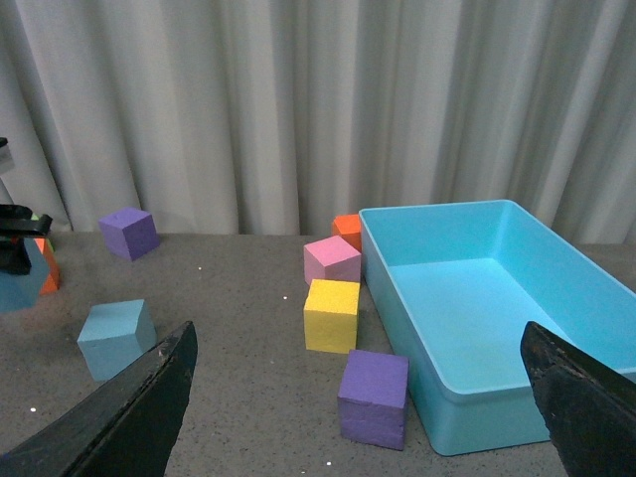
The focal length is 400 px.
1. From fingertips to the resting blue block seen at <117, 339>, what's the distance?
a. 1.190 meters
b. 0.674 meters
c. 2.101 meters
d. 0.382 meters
d
